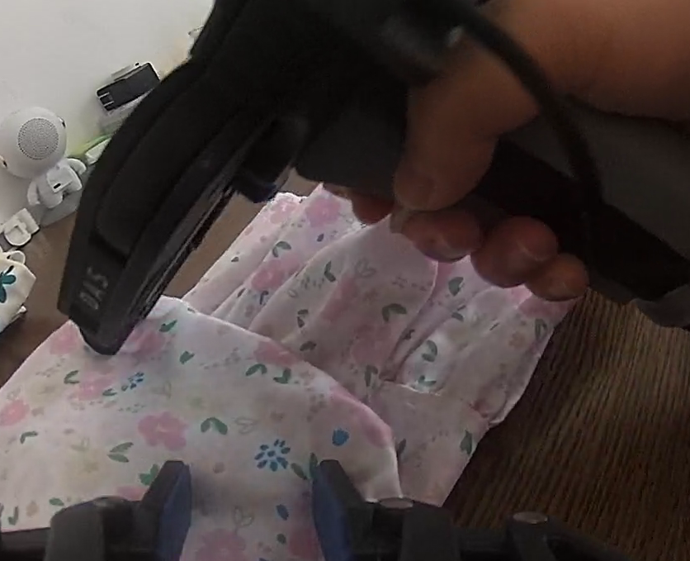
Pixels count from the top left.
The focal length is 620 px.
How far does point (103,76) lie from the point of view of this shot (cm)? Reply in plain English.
Seen from the camera, point (103,76) lies at a depth of 73.0 cm.
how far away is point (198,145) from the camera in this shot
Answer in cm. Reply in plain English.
The depth of point (198,145) is 11.1 cm.
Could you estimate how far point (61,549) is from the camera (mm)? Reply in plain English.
Point (61,549) appears at a camera distance of 76 mm.
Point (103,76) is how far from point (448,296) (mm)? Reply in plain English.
distance from point (448,296) to point (103,76) is roughly 680 mm
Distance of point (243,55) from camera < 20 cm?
yep
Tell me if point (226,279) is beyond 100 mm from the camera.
yep
